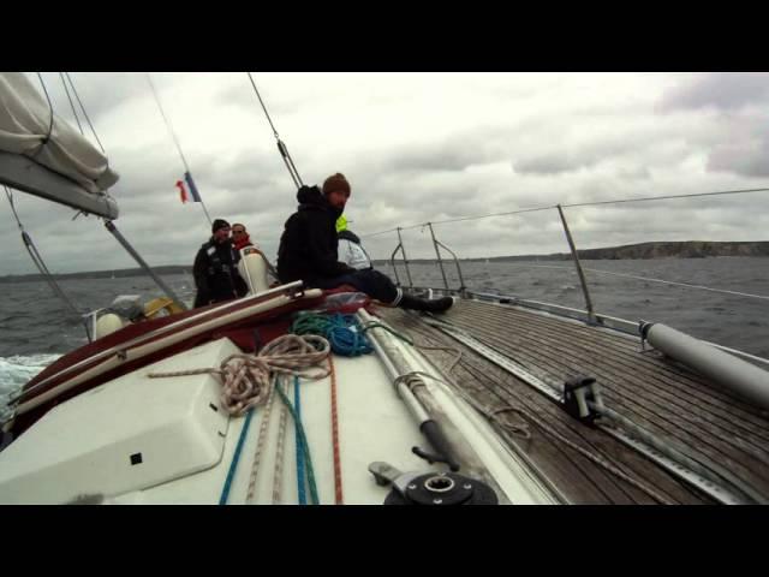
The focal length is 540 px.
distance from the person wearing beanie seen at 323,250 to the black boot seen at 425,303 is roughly 93 cm
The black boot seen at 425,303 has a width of 9 cm.
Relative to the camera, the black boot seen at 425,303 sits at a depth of 376 cm.
